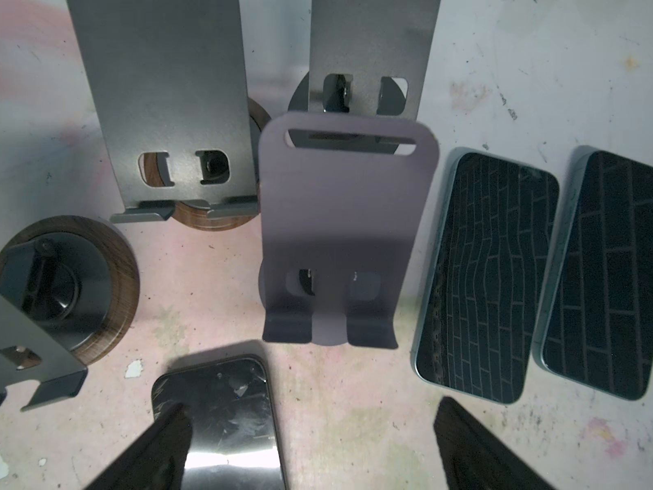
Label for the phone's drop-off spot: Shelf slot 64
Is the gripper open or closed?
Open

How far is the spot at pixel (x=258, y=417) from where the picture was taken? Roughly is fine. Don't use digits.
Sixteen centimetres.

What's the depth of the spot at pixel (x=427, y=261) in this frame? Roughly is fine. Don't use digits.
Nineteen centimetres.

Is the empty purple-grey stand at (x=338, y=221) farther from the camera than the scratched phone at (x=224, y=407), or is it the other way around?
The scratched phone.

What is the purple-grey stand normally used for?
Propping up a phone

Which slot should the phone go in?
The phone should go in shelf slot 64.

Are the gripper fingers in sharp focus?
No, they're blurry

